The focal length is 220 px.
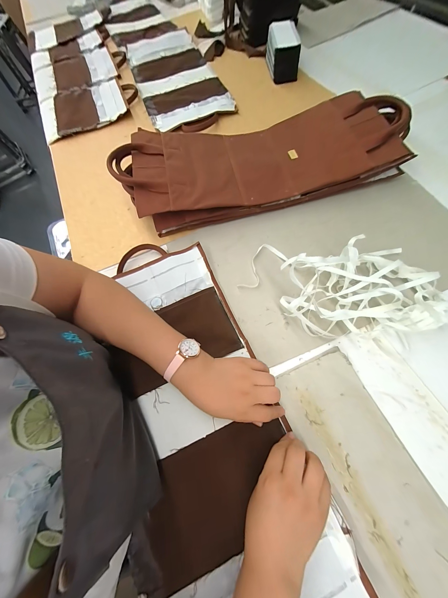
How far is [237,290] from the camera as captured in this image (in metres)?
0.395

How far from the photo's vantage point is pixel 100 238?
472 mm

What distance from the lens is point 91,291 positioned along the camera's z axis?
0.914 feet

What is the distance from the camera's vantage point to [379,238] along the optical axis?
433 mm

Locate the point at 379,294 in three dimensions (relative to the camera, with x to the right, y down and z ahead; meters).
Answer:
(0.226, -0.007, 0.313)

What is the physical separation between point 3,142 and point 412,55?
8.773 ft

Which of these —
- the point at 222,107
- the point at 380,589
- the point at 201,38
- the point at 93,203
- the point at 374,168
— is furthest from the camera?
the point at 201,38

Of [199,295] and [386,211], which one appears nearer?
[199,295]

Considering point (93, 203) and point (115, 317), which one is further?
point (93, 203)

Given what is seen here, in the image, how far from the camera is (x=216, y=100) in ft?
2.055

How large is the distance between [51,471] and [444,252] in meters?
0.631

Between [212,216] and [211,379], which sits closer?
[211,379]

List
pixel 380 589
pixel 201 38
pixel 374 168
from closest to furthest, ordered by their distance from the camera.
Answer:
pixel 380 589
pixel 374 168
pixel 201 38

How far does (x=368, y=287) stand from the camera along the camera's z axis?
0.336 m

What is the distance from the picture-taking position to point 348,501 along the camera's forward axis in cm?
27.1

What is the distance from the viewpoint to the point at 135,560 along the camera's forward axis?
0.831 ft

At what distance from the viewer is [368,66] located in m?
0.717

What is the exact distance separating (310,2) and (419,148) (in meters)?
0.885

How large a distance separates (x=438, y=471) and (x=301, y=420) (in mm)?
174

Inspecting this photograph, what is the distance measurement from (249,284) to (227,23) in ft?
3.388

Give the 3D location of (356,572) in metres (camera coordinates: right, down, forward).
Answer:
(0.144, 0.299, 0.235)

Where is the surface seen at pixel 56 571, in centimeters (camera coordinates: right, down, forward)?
(-10.8, 17.6, 13.9)

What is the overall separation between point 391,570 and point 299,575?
0.428 feet
